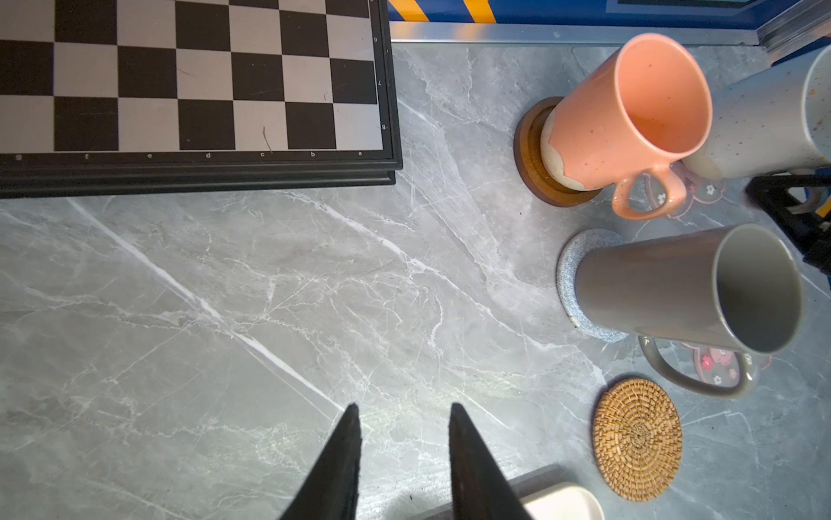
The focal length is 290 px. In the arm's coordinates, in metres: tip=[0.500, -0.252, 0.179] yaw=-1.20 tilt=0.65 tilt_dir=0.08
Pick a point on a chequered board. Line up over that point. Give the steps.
Chequered board: at (151, 76)
Where the gripper would land: (362, 348)
Offset right in the picture ≈ -0.153 m
Offset up in the picture ≈ 0.183 m
Picture right, in the arm's axes = (cos(yaw), sin(yaw)) = (cos(-1.20), sin(-1.20)) = (0.362, -0.932)
Picture up, in the arm's axes = (-sin(yaw), cos(yaw)) = (0.932, 0.362)
Move = offset right × picture right + offset up × picture up = -0.153 × (0.362, -0.932) + 0.183 × (0.932, 0.362) = (0.115, 0.209) m
Goal = tip + move = (0.500, -0.252) + (0.115, 0.209) = (0.615, -0.043) m
Length of the move = √(0.115² + 0.209²) = 0.239 m
Lined up already (within 0.02 m)? 0.239 ≥ 0.02, so no
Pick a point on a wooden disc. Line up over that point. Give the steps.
Wooden disc: at (564, 197)
Where the gripper would land: (362, 348)
Offset right in the picture ≈ 0.200 m
Offset up in the picture ≈ 0.134 m
Picture right, in the arm's axes = (cos(yaw), sin(yaw)) = (cos(-1.20), sin(-1.20)) = (0.362, -0.932)
Picture up, in the arm's axes = (-sin(yaw), cos(yaw)) = (0.932, 0.362)
Move = offset right × picture right + offset up × picture up = 0.200 × (0.362, -0.932) + 0.134 × (0.932, 0.362) = (0.197, -0.138) m
Goal = tip + move = (0.500, -0.252) + (0.197, -0.138) = (0.697, -0.390) m
Length of the move = √(0.197² + (-0.138)²) = 0.241 m
Lined up already (within 0.02 m)? 0.241 ≥ 0.02, so no
